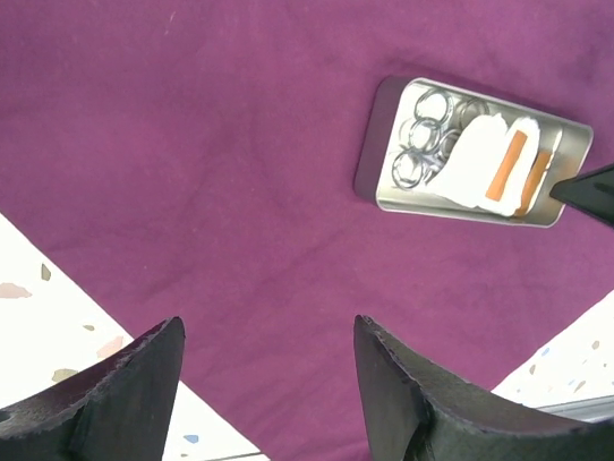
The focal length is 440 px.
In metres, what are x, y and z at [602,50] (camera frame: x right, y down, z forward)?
(0.243, -0.148, 0.374)

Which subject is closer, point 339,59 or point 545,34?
point 339,59

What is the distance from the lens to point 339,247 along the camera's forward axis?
337 mm

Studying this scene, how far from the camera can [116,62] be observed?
0.232m

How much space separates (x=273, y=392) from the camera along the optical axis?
364 millimetres

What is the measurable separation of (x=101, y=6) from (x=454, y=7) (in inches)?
8.69

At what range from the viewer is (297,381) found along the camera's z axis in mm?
371

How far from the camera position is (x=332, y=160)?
30.6 cm

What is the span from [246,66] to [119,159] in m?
0.091

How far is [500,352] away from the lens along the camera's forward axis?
0.482 m

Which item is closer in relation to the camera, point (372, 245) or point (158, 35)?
point (158, 35)

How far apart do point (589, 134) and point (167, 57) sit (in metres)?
0.335

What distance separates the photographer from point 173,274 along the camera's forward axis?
11.39 inches

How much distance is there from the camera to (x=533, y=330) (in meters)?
0.491

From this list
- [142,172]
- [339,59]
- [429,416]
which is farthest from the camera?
[339,59]

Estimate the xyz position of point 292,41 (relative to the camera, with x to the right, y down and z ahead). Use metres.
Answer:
(-0.009, -0.112, 0.266)

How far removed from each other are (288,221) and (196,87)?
106mm

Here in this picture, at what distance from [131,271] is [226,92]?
12.6 cm

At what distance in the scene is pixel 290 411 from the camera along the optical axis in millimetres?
380

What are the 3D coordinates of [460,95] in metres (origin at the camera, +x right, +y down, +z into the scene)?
(0.113, -0.099, 0.332)

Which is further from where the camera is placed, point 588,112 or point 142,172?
point 588,112

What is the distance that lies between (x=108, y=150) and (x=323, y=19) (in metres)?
0.148

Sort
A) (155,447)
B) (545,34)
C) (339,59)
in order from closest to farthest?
(155,447), (339,59), (545,34)
